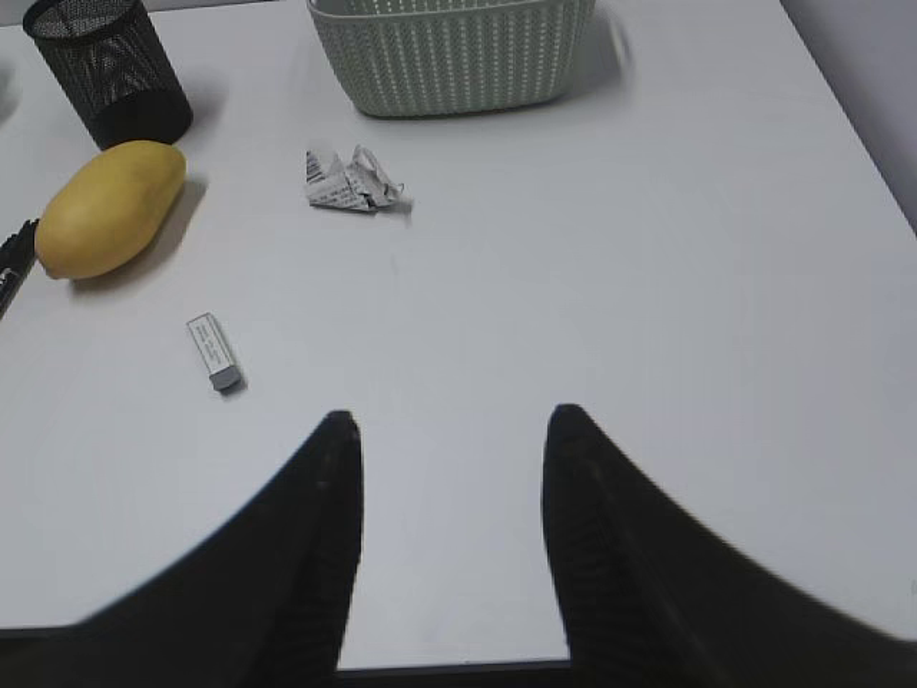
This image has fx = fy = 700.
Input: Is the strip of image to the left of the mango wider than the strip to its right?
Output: no
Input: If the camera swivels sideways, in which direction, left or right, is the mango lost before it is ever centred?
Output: right
